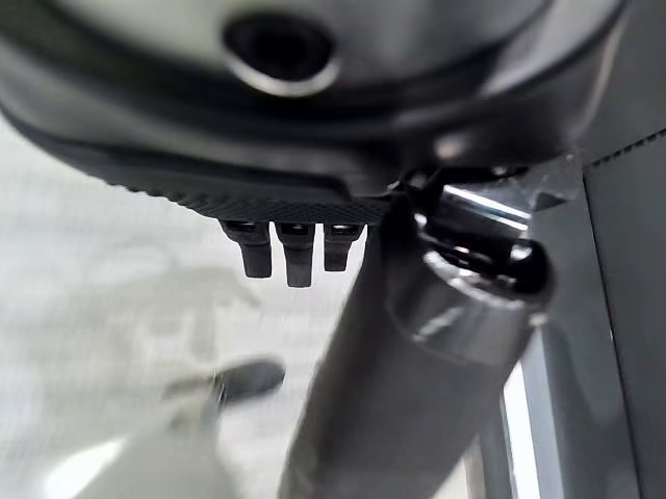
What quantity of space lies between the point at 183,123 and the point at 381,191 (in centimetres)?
4.0

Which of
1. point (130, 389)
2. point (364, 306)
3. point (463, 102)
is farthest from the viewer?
point (130, 389)

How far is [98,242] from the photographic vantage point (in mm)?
530

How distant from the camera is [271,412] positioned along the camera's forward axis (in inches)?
21.75

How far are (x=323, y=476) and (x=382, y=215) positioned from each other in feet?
0.270

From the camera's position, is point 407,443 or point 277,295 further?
point 277,295

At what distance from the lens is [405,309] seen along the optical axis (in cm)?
7.1

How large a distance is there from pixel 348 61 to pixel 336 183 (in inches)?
0.91

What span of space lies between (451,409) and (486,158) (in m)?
0.057

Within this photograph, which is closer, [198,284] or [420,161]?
[420,161]

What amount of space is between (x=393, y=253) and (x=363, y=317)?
19 mm

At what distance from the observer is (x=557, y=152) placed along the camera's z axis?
0.063 m

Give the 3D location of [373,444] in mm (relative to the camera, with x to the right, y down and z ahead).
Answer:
(7, 50, 86)

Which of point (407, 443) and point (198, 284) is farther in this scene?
point (198, 284)

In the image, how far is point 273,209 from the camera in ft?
0.272

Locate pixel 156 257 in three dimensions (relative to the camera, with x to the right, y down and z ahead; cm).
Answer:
(-33.1, -0.8, 54.8)

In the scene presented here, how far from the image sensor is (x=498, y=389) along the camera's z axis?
7.4 centimetres

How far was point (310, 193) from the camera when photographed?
7.0cm

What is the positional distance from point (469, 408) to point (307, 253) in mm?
104

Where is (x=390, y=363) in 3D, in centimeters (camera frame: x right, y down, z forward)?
(1.0, 2.4, 7.6)

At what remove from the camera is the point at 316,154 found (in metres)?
0.060

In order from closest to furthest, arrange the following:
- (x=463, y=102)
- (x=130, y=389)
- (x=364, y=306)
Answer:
(x=463, y=102)
(x=364, y=306)
(x=130, y=389)

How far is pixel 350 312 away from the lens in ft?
0.285
